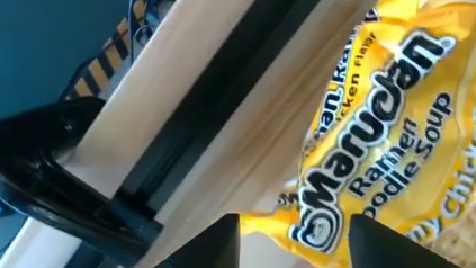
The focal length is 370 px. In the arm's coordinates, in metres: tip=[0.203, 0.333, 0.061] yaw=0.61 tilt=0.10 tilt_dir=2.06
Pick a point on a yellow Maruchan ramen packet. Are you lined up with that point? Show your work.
Yellow Maruchan ramen packet: at (452, 118)
Where the gripper would land: (295, 208)
Gap right in the picture ~ 0.056 m
Gap up in the picture ~ 0.030 m
Picture right, in the arm's axes = (cos(yaw), sin(yaw)) = (cos(0.61), sin(0.61)) = (0.820, 0.573)
Picture up, in the arm's axes = (-sin(yaw), cos(yaw)) = (-0.573, 0.820)
Move = gap right * picture right + gap up * picture up = 0.056 * (0.820, 0.573) + 0.030 * (-0.573, 0.820) = (0.029, 0.057) m
Target = tip + move = (0.203, 0.333) + (0.029, 0.057) = (0.232, 0.390) m
Length of the move = sqrt(0.029**2 + 0.057**2) = 0.064 m
Lined up (within 0.02 m)? 0.064 >= 0.02, so no
